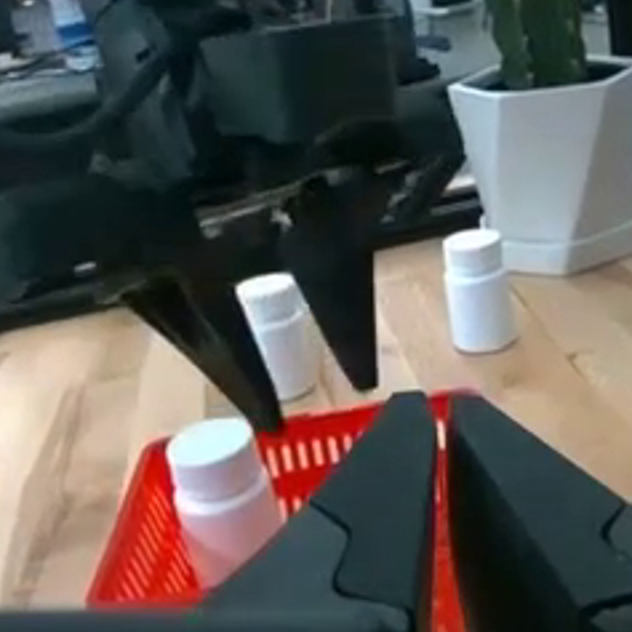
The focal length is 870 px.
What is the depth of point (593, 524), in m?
0.070
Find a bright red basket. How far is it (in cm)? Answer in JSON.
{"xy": [302, 460], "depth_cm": 37.7}
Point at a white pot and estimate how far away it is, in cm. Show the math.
Location: (556, 140)
Edge pixels: (550, 88), (571, 274)
Size in pixels = √((571 − 550)² + (274 − 88)²) = 187 px
Real size ≈ 13.2 cm
Distance from the camera = focal length × real size / size in pixels = 870 × 13.2 / 187 = 61.4 cm
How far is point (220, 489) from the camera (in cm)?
31.6
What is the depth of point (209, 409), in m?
0.529
